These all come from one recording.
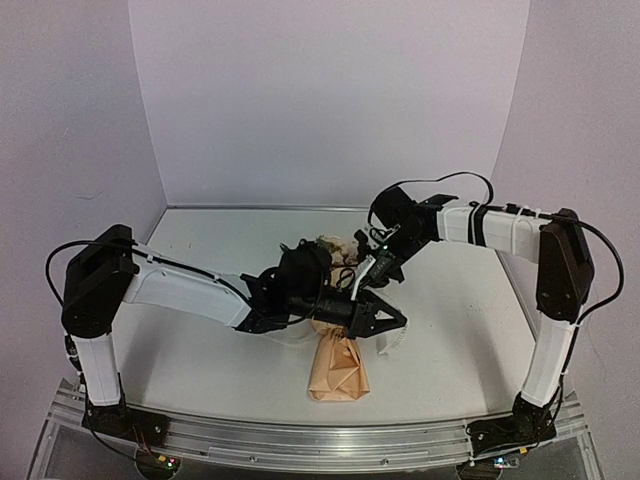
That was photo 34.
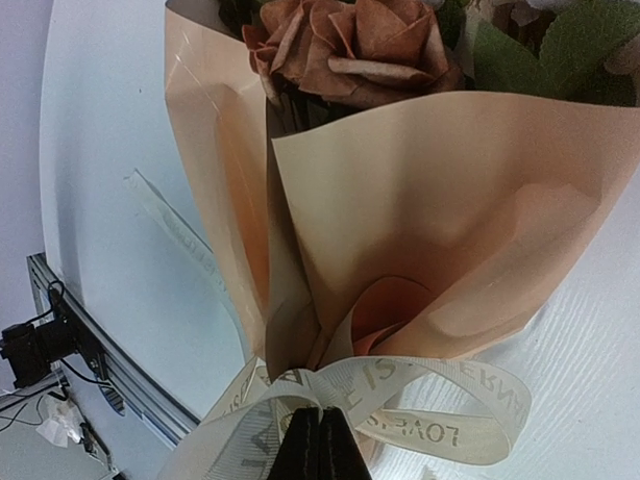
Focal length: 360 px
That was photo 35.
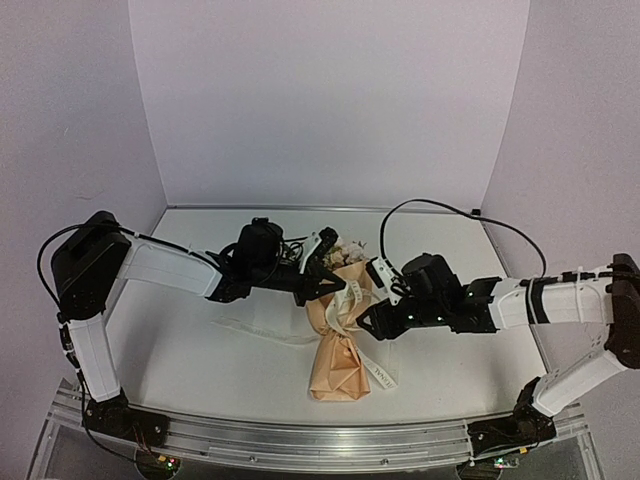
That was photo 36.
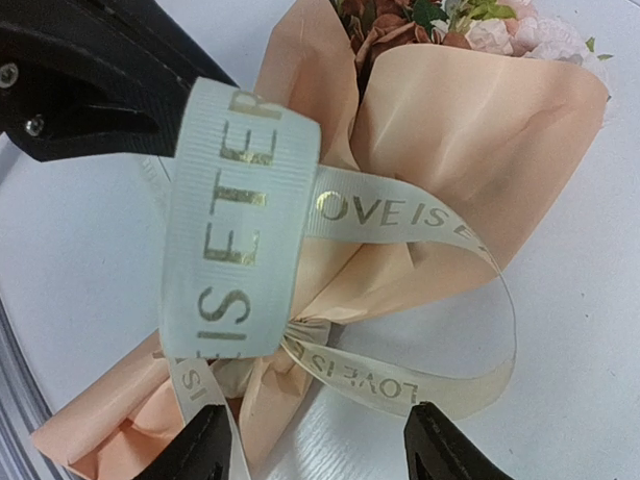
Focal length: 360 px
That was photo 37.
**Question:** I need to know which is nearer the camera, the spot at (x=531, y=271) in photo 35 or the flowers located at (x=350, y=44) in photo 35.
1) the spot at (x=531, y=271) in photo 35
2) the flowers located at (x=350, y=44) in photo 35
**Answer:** 1) the spot at (x=531, y=271) in photo 35

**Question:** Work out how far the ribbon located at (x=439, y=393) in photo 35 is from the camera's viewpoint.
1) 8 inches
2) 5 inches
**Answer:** 1) 8 inches

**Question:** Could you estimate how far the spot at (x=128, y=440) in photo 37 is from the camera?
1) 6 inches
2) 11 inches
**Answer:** 1) 6 inches

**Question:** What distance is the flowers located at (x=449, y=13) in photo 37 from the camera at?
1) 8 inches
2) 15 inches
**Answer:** 1) 8 inches

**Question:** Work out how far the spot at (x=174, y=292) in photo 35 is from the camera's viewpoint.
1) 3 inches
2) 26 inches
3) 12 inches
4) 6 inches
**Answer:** 3) 12 inches

